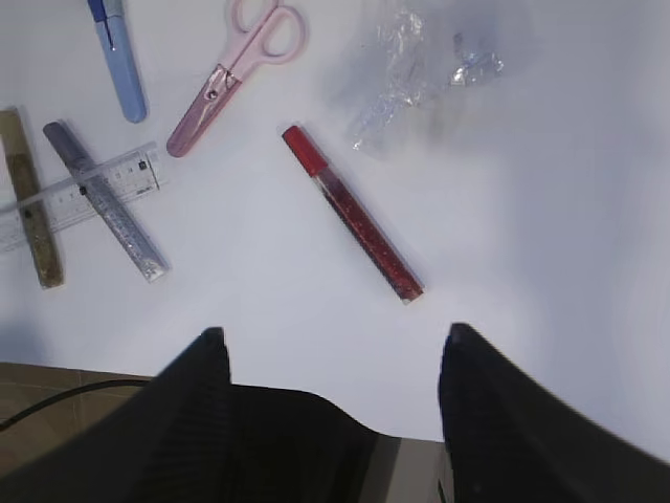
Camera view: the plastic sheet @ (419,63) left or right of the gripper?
Right.
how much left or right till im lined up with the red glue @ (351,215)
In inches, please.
0.6 inches right.
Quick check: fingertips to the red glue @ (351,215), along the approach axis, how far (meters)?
0.192 meters.
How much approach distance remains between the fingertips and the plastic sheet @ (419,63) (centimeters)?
21.3 centimeters.
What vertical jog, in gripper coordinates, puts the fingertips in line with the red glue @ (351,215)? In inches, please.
1.9 inches down.
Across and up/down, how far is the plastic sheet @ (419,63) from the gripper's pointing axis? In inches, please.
2.2 inches right, 1.5 inches up.
